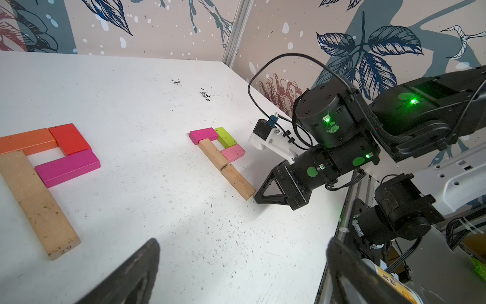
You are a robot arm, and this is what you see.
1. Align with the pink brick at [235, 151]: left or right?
left
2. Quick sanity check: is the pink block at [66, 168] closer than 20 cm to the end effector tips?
no
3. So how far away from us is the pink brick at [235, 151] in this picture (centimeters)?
39.8
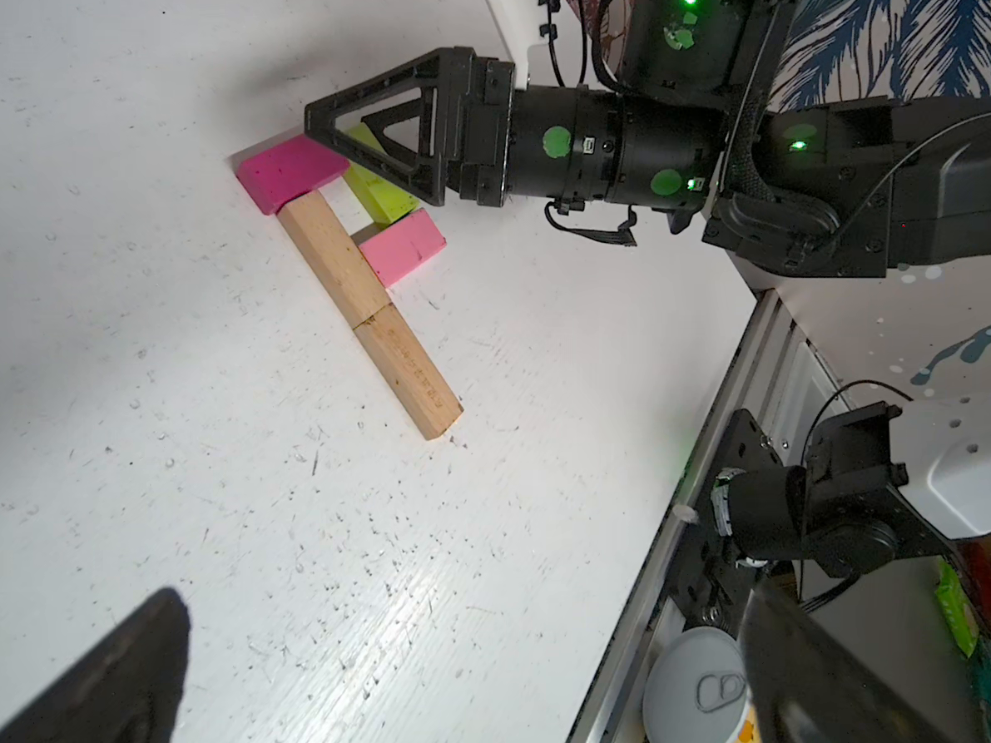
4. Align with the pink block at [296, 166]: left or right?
left
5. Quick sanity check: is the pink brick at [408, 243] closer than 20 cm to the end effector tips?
no
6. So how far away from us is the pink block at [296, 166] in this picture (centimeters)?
32.4
